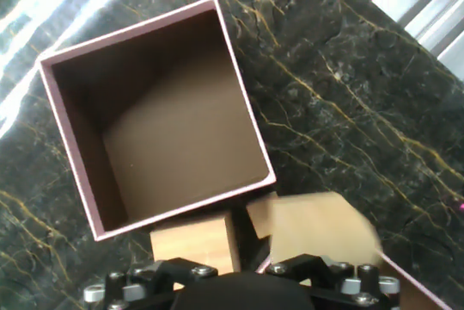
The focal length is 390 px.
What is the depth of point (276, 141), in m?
0.359
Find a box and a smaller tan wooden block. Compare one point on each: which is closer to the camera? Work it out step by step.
Box: at (162, 140), depth ≈ 36.1 cm
Smaller tan wooden block: at (198, 241), depth ≈ 30.5 cm
Compare the depths: 30.5 < 36.1
Closer to the camera: smaller tan wooden block
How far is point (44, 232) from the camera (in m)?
0.370
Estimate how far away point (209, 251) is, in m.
0.305
